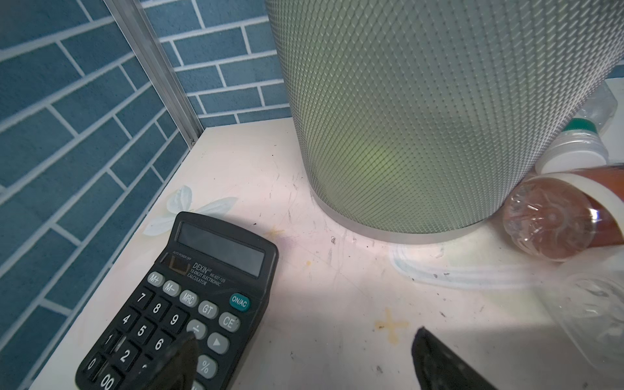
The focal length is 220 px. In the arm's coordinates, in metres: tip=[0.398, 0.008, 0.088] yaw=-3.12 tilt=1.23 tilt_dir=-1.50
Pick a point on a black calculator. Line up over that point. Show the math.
Black calculator: at (202, 291)
Spot straight below the gripper: (317, 376)
Offset right in the picture: about -0.090 m
Offset up in the picture: about 0.053 m
Picture right, in the arm's axes = (cos(yaw), sin(yaw)) = (cos(-3.12), sin(-3.12)) = (-1.000, -0.022)
Picture up, in the arm's axes = (-sin(yaw), cos(yaw)) = (0.022, -1.000)
Move = offset right * picture right + offset up * picture up = -0.090 * (-1.000, -0.022) + 0.053 * (0.022, -1.000) = (0.091, -0.051) m
Goal = tip + move = (0.398, 0.008) + (0.091, -0.051) = (0.489, -0.043) m
Distance to move = sqrt(0.091^2 + (-0.051)^2) = 0.104 m
Lined up already (within 0.02 m)? 0.104 >= 0.02, so no
